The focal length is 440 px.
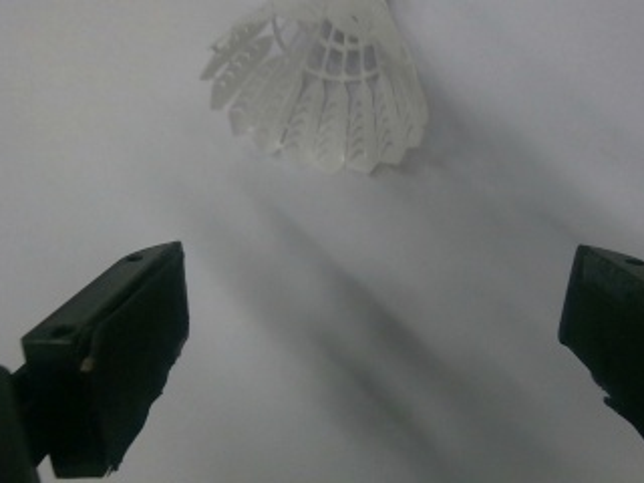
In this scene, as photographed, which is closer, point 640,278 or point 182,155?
point 640,278

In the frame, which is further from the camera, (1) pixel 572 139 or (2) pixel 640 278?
(1) pixel 572 139

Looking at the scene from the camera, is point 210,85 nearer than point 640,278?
No

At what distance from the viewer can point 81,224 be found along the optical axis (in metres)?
0.160

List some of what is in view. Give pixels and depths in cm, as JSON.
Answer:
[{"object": "skirt", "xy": [325, 85], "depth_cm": 15.8}]

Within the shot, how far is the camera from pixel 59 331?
0.204 feet

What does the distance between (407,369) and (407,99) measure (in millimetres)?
94

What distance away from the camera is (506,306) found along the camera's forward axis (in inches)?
5.73

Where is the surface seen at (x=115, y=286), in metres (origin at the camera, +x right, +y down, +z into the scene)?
(-0.034, 0.007, 0.072)

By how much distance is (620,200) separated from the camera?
146mm

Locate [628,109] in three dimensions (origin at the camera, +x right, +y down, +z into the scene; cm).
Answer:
(10.7, -4.6, 14.9)

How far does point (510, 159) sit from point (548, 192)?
0.017 metres

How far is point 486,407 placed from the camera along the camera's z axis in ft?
0.468

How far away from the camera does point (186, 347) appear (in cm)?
15.2

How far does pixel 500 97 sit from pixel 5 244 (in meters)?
0.187

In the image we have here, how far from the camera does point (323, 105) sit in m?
0.157

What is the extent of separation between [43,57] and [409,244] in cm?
15.5

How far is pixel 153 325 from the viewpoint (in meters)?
0.078
